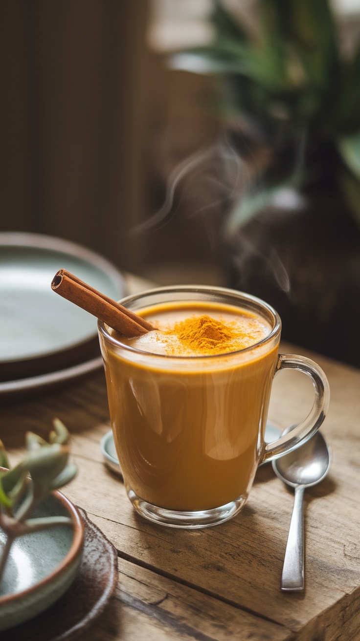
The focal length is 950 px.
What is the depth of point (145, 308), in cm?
47.4
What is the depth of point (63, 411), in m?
0.524
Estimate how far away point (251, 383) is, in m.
0.416
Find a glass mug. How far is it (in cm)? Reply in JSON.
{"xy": [198, 415], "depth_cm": 40.9}
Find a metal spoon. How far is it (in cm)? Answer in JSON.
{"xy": [300, 479], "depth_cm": 46.0}
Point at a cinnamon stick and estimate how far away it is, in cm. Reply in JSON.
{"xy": [99, 305], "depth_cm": 42.5}
